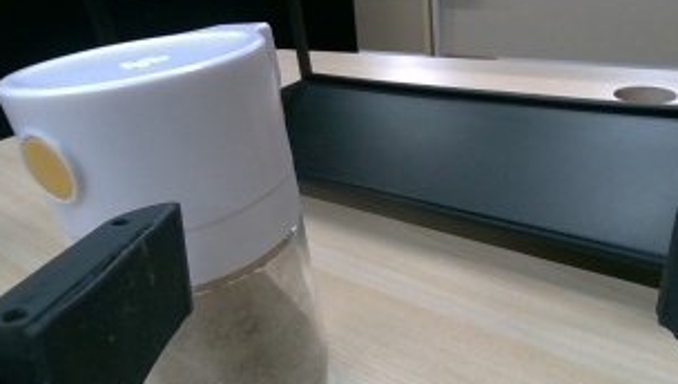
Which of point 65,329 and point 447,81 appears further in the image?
point 447,81

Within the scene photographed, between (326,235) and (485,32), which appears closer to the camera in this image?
(326,235)

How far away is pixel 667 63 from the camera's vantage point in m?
1.424

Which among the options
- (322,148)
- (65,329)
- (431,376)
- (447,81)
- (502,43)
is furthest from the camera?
(502,43)

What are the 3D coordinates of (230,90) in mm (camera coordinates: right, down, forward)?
(-19, -18, 88)

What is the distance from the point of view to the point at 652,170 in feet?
0.820

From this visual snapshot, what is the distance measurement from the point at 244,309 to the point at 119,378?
44 millimetres

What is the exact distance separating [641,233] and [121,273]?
0.219m

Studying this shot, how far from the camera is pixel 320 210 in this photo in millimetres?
300

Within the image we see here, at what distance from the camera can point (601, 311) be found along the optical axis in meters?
0.192

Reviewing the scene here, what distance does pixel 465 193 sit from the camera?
0.265m

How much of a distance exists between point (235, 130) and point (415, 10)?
1882 mm

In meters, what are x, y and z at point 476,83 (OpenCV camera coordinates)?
(0.143, -0.113, 0.494)

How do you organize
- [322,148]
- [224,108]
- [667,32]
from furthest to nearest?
1. [667,32]
2. [322,148]
3. [224,108]

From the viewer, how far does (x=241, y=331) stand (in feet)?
0.362

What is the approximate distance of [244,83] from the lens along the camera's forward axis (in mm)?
90

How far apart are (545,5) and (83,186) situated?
1.757 metres

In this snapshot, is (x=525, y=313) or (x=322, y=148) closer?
(x=525, y=313)

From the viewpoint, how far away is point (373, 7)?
192.3 centimetres

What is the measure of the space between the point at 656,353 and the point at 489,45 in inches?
68.31

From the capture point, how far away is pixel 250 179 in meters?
0.096

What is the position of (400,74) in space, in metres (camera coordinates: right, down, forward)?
(0.073, -0.139, 0.569)

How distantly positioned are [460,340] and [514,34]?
1.697m
